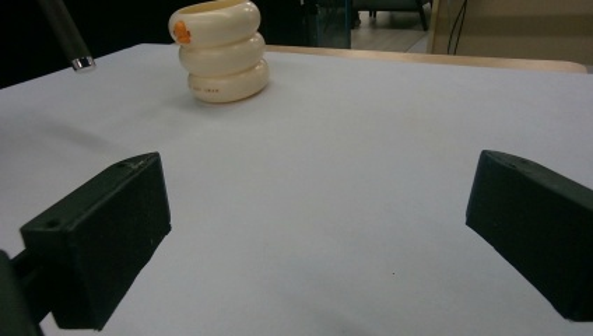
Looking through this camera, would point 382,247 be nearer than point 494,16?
Yes

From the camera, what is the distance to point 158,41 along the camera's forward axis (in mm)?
947

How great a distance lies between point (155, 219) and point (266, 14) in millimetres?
1620

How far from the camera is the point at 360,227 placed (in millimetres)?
184

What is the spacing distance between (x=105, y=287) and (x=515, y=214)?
0.317 feet

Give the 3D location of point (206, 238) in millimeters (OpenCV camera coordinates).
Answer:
(-57, 45, 193)

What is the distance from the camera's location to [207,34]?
1.021 ft

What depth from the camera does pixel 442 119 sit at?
0.27 metres

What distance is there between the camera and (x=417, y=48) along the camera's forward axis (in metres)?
2.58

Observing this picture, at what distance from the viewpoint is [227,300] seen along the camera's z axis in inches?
6.16

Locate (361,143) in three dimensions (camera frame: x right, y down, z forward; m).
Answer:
(0.055, -0.020, 0.258)

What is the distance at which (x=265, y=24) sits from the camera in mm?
1532

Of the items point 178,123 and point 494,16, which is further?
point 494,16

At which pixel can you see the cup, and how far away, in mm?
(223, 53), 327 mm

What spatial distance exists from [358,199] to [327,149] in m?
0.07

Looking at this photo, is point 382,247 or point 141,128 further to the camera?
point 141,128

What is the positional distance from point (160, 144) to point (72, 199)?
0.831 ft

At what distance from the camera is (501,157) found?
0.264 ft
